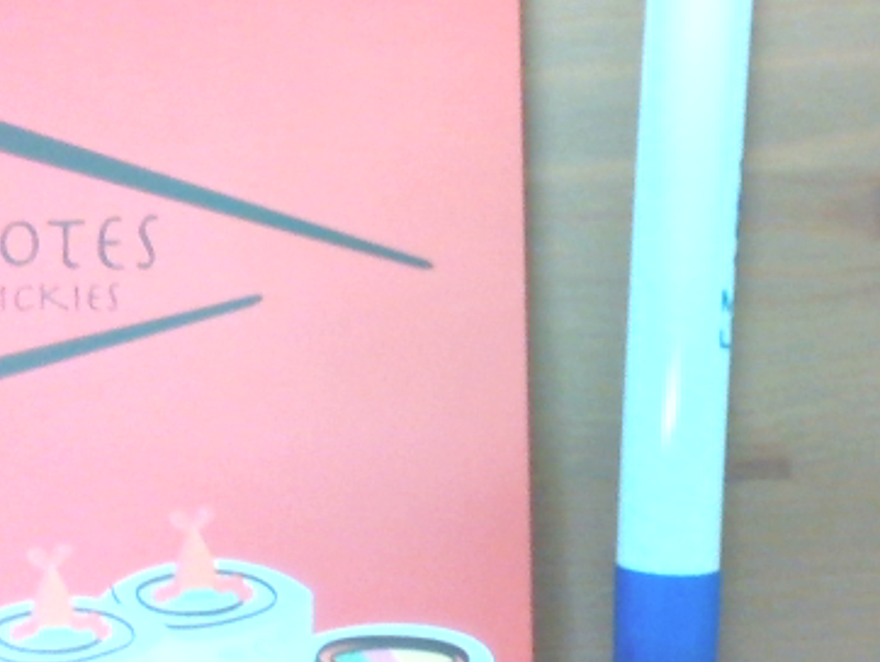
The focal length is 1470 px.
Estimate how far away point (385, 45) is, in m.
0.207
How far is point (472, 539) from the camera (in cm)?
20.6
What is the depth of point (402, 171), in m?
0.206
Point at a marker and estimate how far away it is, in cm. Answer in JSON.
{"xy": [689, 366], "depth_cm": 20.2}
